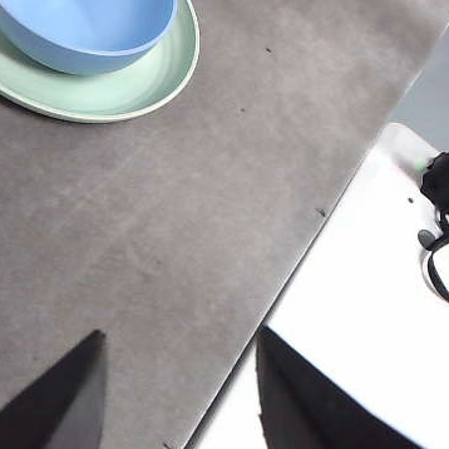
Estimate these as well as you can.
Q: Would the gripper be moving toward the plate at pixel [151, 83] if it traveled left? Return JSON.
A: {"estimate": true}
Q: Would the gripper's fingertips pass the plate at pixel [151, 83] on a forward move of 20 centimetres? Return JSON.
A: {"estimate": false}
